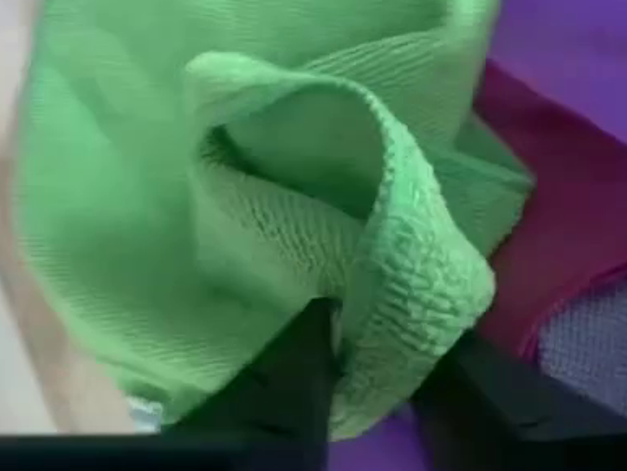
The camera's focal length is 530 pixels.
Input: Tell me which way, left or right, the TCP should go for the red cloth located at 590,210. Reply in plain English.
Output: From the hand's current position, the red cloth located at 590,210 is to the right.
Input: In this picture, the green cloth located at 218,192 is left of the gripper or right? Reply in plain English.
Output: To line up with the green cloth located at 218,192, the gripper must shift left.
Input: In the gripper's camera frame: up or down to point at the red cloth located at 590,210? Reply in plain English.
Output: For pointing at the red cloth located at 590,210, the required shift in the wrist image is up.
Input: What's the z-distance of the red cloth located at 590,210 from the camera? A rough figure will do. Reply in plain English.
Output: The camera is separated from the red cloth located at 590,210 by 6 inches.
